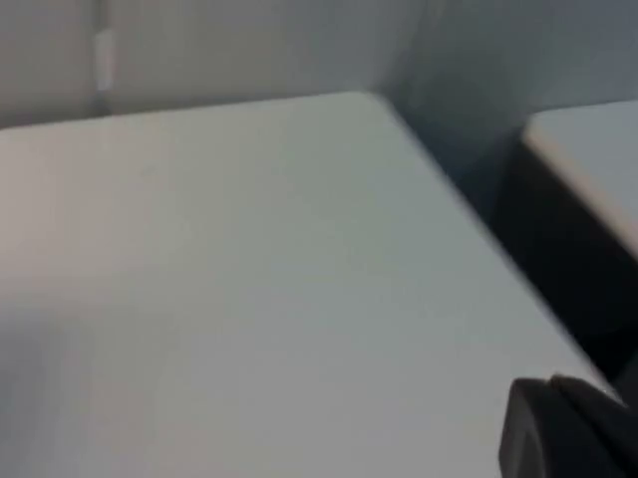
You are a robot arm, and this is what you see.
In camera coordinates, the grey wall at (x=248, y=50) has a depth of 770 millimetres.
Measured point to point, the spot at (x=378, y=184) and the grey wall at (x=248, y=50) are 247 millimetres apart.
In camera coordinates, the spot at (x=378, y=184) has a depth of 700 millimetres.
The camera sees the spot at (x=360, y=297) at a depth of 566 millimetres.
Looking through the camera, the spot at (x=349, y=245) is about 618 millimetres away.
